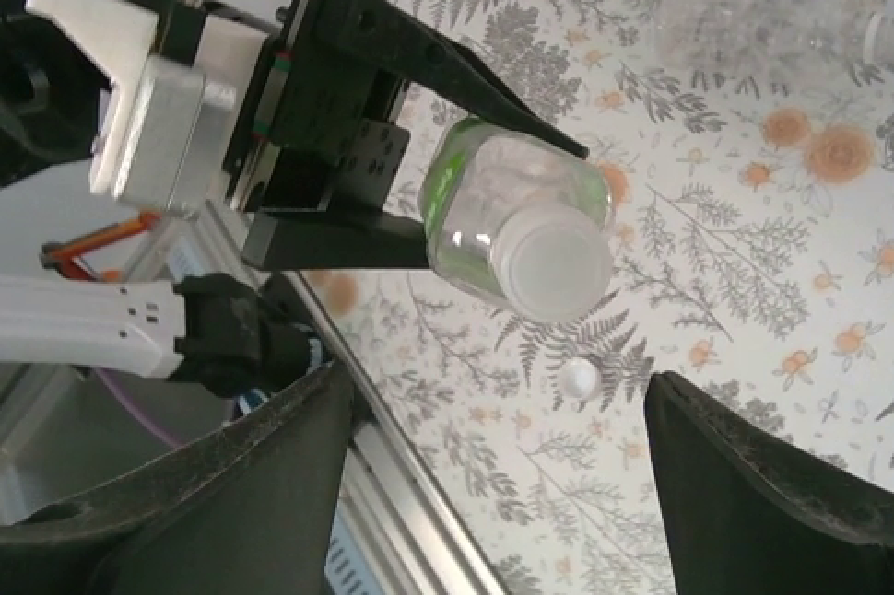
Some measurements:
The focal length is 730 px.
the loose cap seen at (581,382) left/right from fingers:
Right 5.6 cm
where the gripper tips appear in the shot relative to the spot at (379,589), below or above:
Above
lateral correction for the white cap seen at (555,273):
Right
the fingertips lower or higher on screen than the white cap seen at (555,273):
Lower
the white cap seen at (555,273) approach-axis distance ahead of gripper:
5.2 cm
